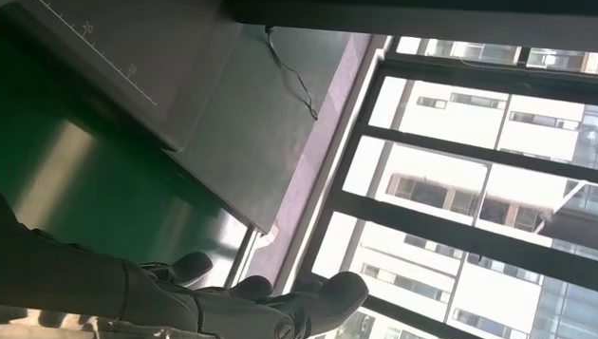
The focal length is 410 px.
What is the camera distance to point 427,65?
7.404ft

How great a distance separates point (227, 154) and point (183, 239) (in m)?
0.126

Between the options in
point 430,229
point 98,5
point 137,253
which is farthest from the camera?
point 430,229

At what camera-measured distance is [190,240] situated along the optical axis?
52.7 centimetres

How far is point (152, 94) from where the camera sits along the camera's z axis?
32.7cm

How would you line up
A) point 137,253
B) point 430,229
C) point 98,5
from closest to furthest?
1. point 98,5
2. point 137,253
3. point 430,229

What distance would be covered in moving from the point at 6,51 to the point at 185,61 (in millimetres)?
135

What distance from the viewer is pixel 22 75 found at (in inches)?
11.51

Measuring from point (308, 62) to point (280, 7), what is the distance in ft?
0.887

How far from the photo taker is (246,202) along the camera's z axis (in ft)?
1.857

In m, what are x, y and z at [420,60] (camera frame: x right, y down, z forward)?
(0.632, -0.572, 2.238)

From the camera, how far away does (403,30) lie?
32.6 cm

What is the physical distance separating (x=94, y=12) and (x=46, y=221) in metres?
0.190

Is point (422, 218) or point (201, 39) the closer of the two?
point (201, 39)

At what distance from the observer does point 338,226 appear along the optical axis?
7.054 ft

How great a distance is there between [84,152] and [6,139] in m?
0.070

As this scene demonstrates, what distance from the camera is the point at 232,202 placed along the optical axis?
0.533 meters

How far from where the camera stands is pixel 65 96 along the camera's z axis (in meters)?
0.329

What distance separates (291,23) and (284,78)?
206mm

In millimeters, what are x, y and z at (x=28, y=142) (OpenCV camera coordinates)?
(-219, -22, 310)

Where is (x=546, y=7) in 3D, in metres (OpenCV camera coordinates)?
(0.151, -0.100, 0.271)

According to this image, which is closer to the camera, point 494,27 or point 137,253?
point 494,27
